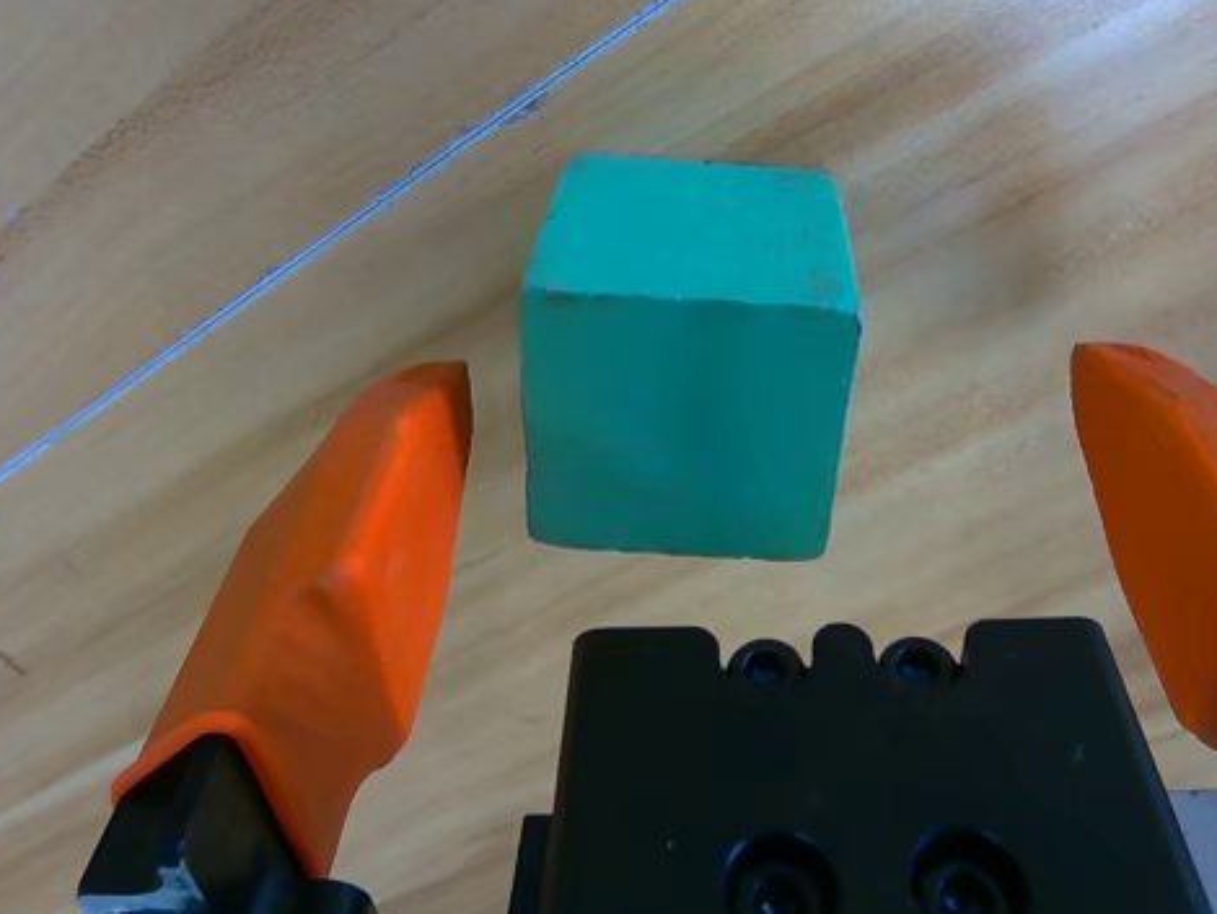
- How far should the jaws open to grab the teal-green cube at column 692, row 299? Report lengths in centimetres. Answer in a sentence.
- The teal-green cube at column 692, row 299 has a width of 3.9cm.
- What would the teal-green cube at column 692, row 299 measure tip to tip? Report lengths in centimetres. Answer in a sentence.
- The true length of the teal-green cube at column 692, row 299, not its pixel size, is 5.5cm.
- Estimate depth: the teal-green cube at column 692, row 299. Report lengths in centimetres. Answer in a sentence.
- In this image, the depth of the teal-green cube at column 692, row 299 is roughly 11.7cm.
